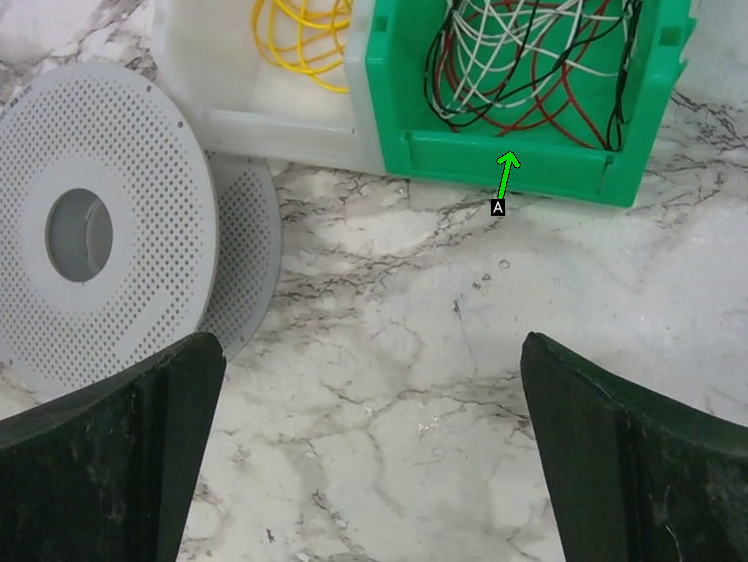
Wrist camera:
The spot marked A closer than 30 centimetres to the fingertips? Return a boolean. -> True
